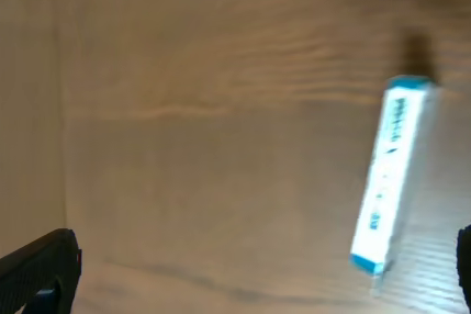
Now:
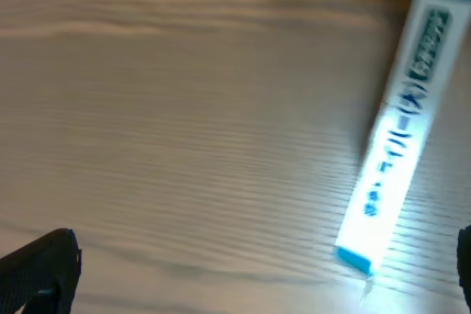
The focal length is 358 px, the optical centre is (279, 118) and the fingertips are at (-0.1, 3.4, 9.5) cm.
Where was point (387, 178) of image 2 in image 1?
[381, 204]
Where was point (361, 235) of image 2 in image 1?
[369, 244]
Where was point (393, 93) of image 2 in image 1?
[378, 150]
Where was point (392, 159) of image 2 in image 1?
[383, 192]
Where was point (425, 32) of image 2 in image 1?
[394, 111]
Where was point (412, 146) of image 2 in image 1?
[394, 183]
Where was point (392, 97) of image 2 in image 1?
[377, 152]
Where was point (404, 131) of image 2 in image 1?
[389, 174]
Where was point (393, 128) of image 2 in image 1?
[381, 172]
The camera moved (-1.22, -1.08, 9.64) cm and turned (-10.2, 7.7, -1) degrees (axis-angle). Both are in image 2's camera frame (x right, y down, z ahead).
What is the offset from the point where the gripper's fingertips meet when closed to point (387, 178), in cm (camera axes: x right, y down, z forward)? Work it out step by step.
Match in image 1: (381, 204)
Lens distortion: small
Corrected for the turn = (381, 204) rotated by (10.2, -7.7, 1) degrees = (328, 138)
Shift in x = 328 − 387 = -59 px
Pixels from centre = 328 − 279 = 49 px
Depth = (focal length × move right − pixels from centre × move ahead) / shift = (358 × (-1.22) − 49 × 9.64) / (-59) = (-436.76 − 472.36) / (-59) = -909.12 / (-59) = 15.4 cm
Right of the camera = (x − centre x) × depth / focal length = (387 − 279) × 15.4 / 358 = 4.6 cm
Down from the camera = (y − centre y) × depth / focal length = (178 − 118) × 15.4 / 358 = 2.6 cm
Offset = (right, down, depth) − fingertips = (4.6, 2.6, 15.4) − (-0.1, 3.4, 9.5) = (4.7, -0.8, 5.9) cm
If I closed now, would that point be between the fingertips? no
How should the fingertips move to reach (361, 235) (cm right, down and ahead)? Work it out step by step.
Match in image 1: (369, 244)
Lens distortion: small
Corrected for the turn = (369, 244) rotated by (10.2, -7.7, 1) degrees = (315, 175)
Shift in y = 175 − 235 = -60 px
Pixels from centre = 175 − 118 = 57 px
Depth = (focal length × move down − pixels from centre × move ahead) / shift = (358 × (-1.08) − 57 × 9.64) / (-60) = (-386.64 − 549.48) / (-60) = -936.12 / (-60) = 15.6 cm
Right of the camera = (x − centre x) × depth / focal length = (361 − 279) × 15.6 / 358 = 3.6 cm
Down from the camera = (y − centre y) × depth / focal length = (235 − 118) × 15.6 / 358 = 5.1 cm
Offset = (right, down, depth) − fingertips = (3.6, 5.1, 15.6) − (-0.1, 3.4, 9.5) = (3.7, 1.7, 6.1) cm
If I closed now, would that point be between the fingertips? no
